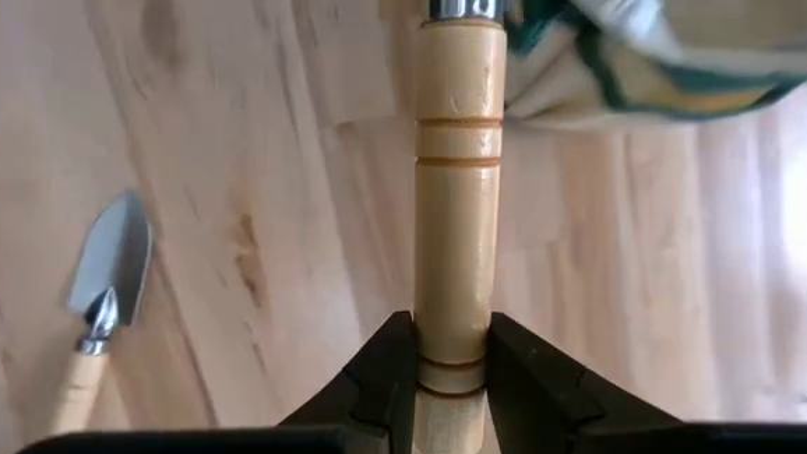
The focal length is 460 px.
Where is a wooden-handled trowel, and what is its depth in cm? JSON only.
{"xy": [110, 278], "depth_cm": 23.7}
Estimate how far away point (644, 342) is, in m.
0.297
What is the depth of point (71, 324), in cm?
24.0
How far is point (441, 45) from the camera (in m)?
0.082
